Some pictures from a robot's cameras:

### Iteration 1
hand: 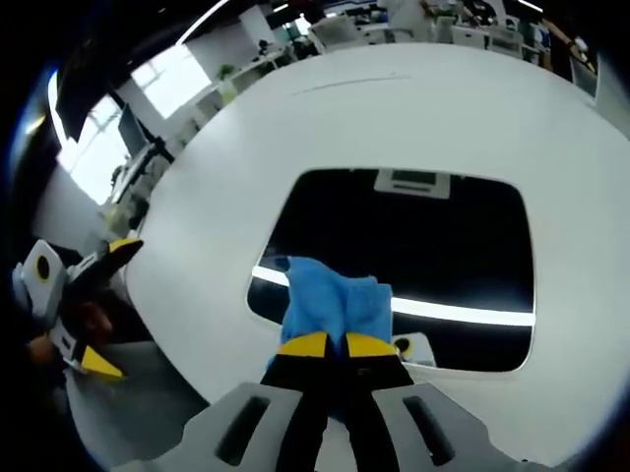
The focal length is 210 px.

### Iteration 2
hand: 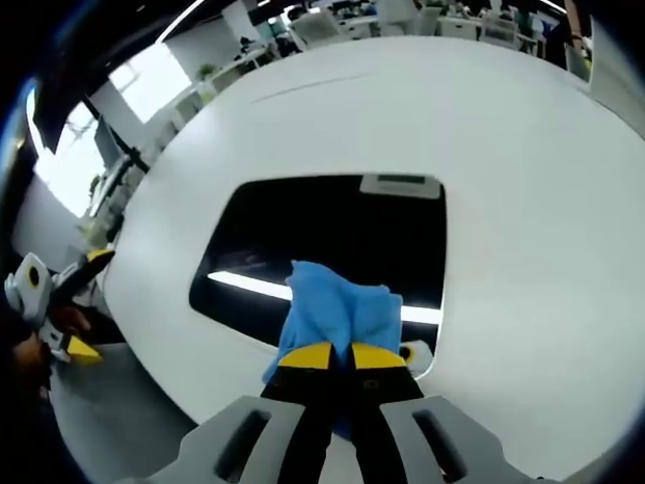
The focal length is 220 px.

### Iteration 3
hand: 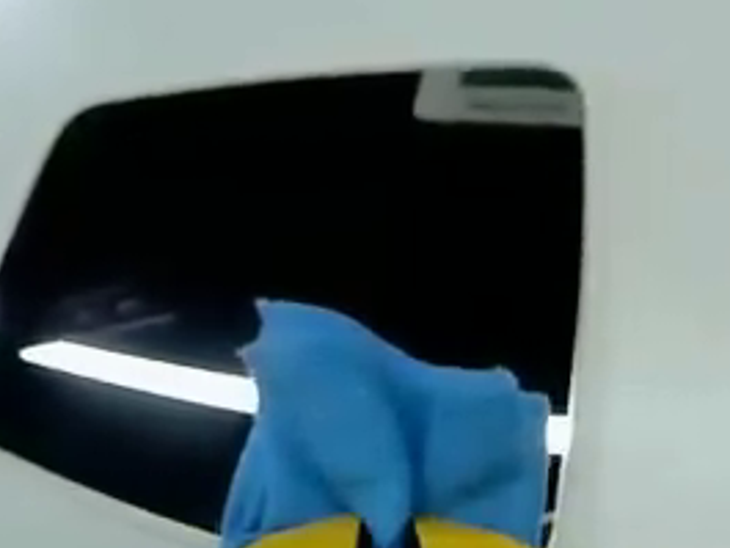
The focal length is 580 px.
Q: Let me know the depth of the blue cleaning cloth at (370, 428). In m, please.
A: 0.117
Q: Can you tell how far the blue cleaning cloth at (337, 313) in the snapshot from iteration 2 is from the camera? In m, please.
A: 0.114
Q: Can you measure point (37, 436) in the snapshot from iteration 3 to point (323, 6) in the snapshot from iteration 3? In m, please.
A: 0.212
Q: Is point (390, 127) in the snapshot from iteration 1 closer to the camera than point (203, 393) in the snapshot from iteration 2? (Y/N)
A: N
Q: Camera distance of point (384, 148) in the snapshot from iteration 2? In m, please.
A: 0.213
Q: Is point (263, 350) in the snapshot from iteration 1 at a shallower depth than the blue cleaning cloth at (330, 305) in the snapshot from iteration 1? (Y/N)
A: N
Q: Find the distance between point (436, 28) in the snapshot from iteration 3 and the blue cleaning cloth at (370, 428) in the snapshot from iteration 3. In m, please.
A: 0.162
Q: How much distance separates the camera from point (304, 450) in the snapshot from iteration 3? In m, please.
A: 0.120
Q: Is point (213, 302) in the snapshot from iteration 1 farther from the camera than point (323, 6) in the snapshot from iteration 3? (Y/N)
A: N
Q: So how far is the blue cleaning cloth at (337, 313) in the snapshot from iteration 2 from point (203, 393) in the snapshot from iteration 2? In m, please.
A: 0.159
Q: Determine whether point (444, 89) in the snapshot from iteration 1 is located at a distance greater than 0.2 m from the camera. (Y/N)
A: Y
